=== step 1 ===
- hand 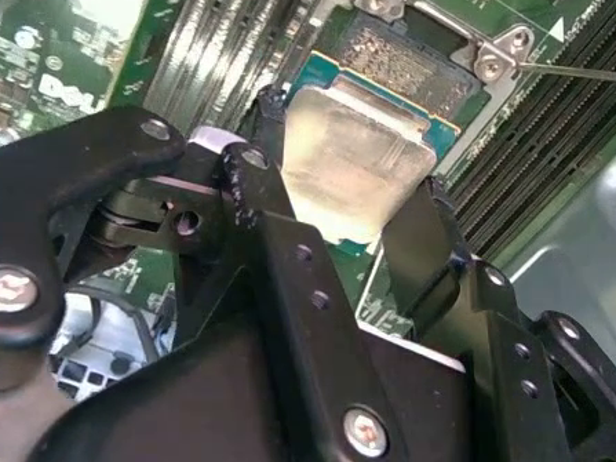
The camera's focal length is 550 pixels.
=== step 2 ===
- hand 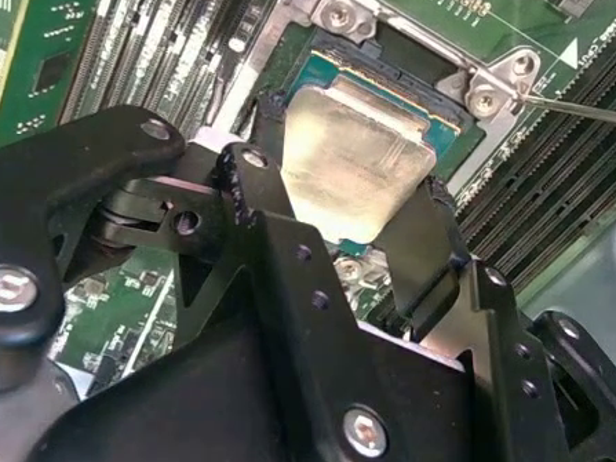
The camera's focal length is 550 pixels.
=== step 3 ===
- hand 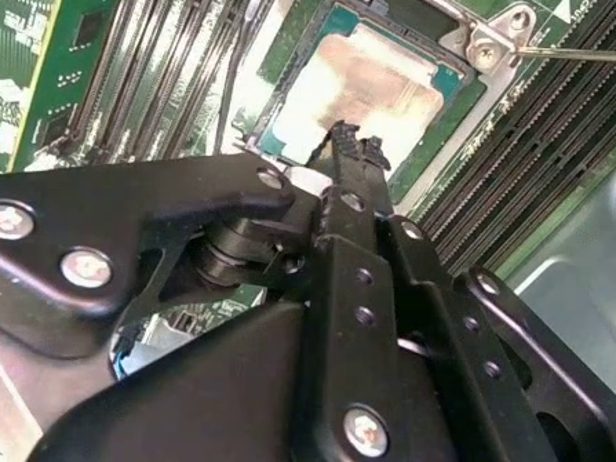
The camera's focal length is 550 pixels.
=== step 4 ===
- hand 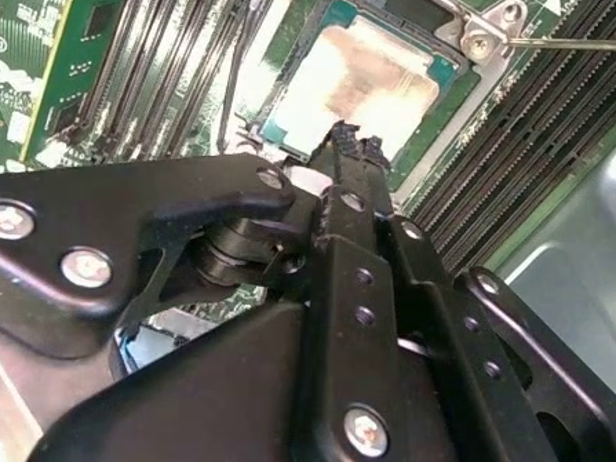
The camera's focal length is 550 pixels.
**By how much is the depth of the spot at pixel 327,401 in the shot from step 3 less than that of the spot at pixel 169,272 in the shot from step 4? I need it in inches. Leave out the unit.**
1.4

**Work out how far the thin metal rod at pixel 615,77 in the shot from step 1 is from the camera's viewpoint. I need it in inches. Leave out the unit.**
7.3

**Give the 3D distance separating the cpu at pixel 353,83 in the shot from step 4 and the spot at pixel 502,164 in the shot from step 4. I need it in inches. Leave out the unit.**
2.5

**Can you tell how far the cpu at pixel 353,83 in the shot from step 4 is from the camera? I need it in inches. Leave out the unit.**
6.7

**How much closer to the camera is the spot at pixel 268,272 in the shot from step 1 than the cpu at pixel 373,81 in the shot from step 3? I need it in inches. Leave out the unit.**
3.1

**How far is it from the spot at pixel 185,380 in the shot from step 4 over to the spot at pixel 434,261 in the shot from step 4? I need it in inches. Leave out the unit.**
2.8

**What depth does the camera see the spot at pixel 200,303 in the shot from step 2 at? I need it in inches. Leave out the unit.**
4.0

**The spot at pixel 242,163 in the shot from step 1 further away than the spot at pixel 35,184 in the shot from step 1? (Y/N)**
Y

